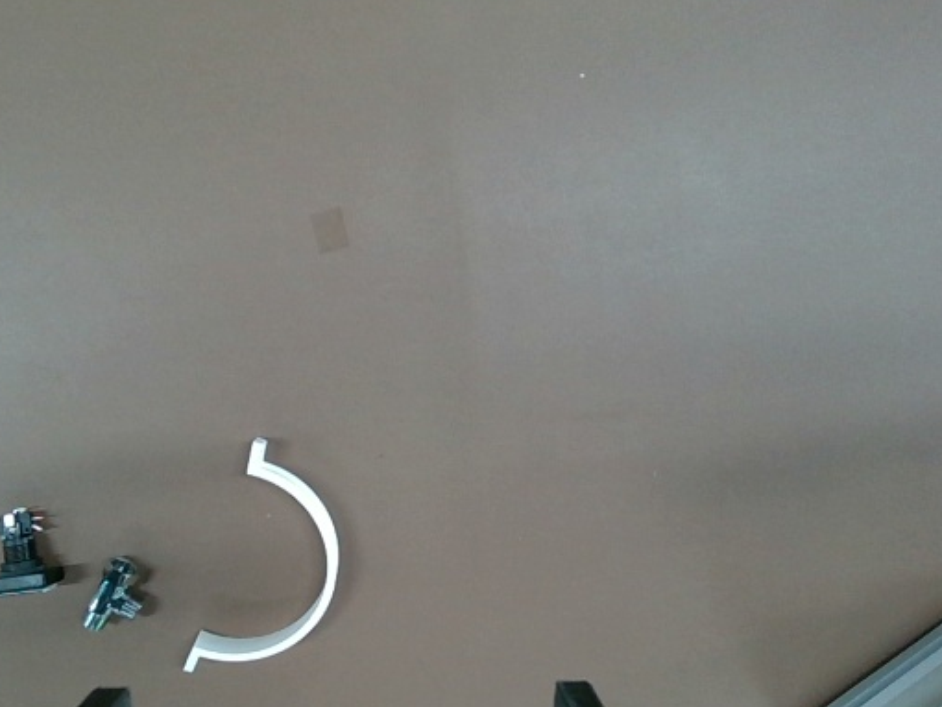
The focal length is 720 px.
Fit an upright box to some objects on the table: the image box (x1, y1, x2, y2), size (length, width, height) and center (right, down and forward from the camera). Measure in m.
small metal connector: [83, 556, 142, 631], [0.059, 0.035, 0.017], [-0.274, 0.189, 0.517] m

